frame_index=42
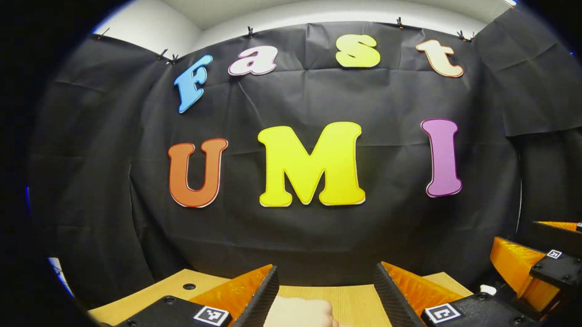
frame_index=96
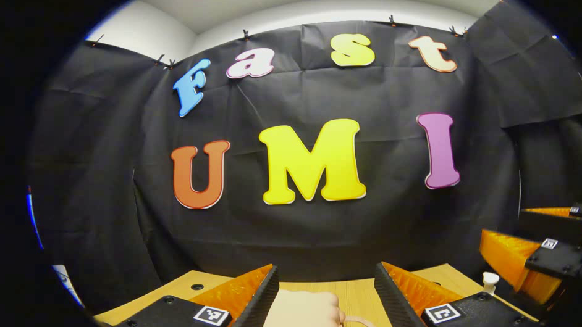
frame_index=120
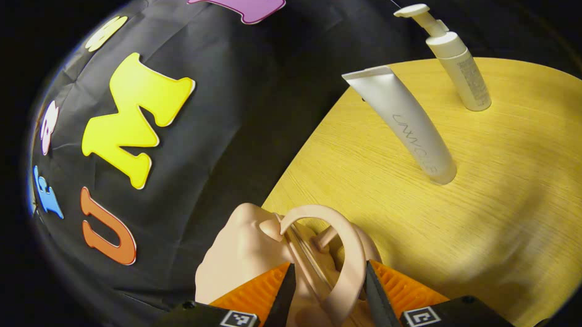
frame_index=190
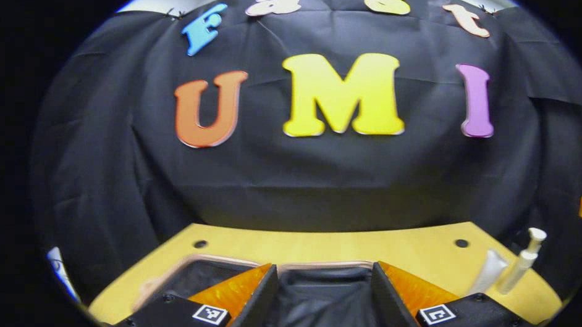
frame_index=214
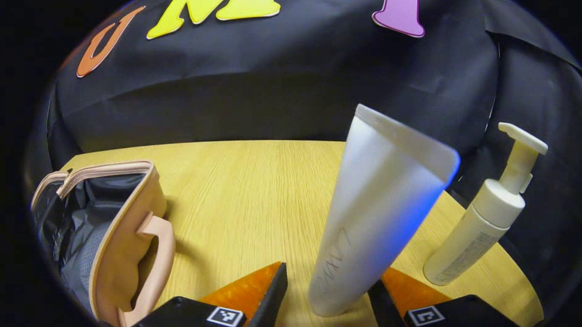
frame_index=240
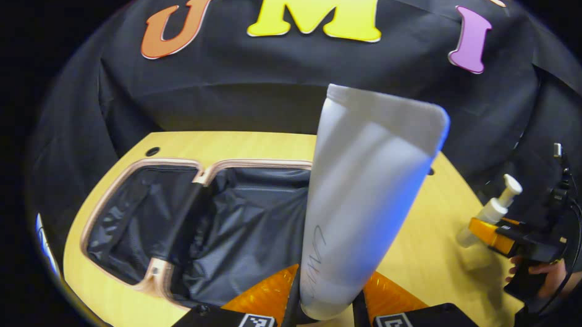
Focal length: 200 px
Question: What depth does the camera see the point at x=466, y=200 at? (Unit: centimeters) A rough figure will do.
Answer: ~34 cm

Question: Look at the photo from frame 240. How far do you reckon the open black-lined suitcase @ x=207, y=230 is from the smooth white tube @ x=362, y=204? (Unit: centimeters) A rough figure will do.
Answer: ~30 cm

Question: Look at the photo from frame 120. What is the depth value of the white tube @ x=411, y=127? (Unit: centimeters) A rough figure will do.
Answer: ~14 cm

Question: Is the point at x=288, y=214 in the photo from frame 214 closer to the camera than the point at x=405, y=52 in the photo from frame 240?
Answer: yes

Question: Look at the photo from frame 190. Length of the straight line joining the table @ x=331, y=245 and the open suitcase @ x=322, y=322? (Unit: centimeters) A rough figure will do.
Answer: ~28 cm

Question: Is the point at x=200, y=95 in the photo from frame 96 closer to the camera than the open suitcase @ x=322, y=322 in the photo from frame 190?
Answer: no

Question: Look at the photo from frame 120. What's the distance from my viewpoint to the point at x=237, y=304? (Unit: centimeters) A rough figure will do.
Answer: ~8 cm

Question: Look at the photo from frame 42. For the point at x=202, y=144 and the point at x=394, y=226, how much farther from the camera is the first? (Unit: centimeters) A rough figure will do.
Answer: ~20 cm

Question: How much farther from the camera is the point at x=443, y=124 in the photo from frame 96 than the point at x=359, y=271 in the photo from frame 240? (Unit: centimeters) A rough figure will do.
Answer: 47 cm

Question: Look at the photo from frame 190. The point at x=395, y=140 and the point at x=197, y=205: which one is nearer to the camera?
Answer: the point at x=395, y=140

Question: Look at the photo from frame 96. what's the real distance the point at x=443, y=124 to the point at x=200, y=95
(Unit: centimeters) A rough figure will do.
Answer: ~101 cm

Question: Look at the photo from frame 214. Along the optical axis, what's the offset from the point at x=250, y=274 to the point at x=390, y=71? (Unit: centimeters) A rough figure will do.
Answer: ~25 cm

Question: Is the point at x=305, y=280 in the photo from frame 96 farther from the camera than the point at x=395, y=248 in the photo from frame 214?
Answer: yes

